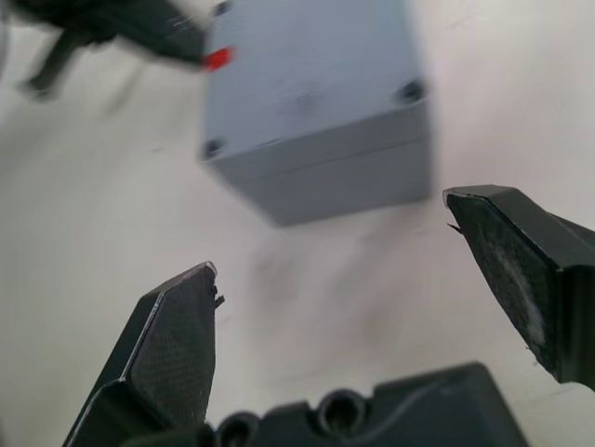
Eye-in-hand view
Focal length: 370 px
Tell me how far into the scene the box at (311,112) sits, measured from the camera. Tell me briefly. About 10.5cm from the camera.
